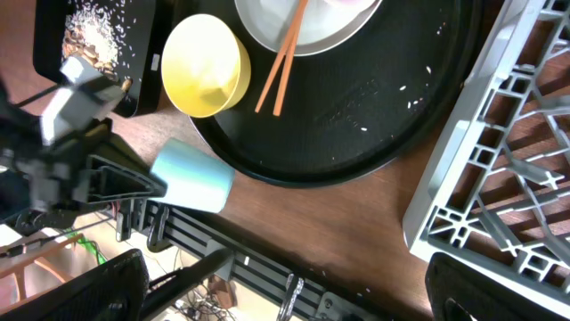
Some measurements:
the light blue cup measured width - 0.095m.
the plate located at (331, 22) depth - 0.321m.
